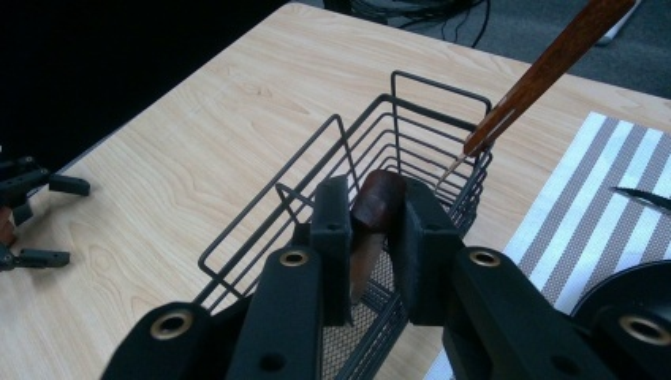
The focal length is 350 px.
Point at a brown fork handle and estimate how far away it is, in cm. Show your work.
Location: (508, 108)
Edge pixels: (535, 63), (553, 81)
Apparent size = sqrt((553 - 535)^2 + (81 - 63)^2) = 25 px
Physical size ≈ 1.1 cm
Depth = focal length * physical size / apparent size = 350 * 1.1 / 25 = 15.4 cm
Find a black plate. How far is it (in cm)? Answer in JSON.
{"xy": [636, 287], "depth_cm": 23.4}
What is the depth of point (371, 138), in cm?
39.4
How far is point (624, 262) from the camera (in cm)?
26.2
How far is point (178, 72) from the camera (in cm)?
119.8
